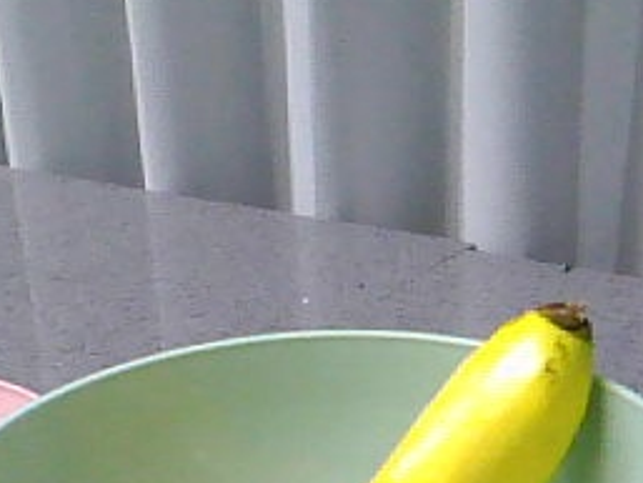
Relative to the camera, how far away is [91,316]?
2.236 feet

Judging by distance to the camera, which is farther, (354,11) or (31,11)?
(31,11)

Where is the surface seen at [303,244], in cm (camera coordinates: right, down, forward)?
(-1.1, 0.2, 79.2)

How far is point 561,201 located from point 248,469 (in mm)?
412

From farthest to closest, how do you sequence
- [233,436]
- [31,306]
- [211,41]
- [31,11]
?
[31,11], [211,41], [31,306], [233,436]

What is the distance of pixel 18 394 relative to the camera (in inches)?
20.33

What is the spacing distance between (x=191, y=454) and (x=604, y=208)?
0.42m

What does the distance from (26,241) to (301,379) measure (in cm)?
47.5

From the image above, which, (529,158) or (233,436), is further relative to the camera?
(529,158)

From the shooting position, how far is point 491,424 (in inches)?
12.74

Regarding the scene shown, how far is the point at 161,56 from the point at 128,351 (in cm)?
31.4

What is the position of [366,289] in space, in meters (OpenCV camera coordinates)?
(0.026, 0.027, 0.704)

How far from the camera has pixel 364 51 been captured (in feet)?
2.60

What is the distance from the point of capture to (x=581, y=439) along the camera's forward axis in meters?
0.34

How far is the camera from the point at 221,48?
860 millimetres

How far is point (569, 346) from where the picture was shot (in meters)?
0.33

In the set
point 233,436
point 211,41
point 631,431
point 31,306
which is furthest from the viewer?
point 211,41

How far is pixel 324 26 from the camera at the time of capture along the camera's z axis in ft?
2.61

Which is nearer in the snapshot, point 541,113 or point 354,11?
point 541,113

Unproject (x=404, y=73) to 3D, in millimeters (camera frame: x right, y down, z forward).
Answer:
(52, -105, 785)

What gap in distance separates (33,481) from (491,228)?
47.3 centimetres

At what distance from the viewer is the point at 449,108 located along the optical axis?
77.6cm

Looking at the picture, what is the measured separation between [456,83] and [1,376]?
33.3 centimetres
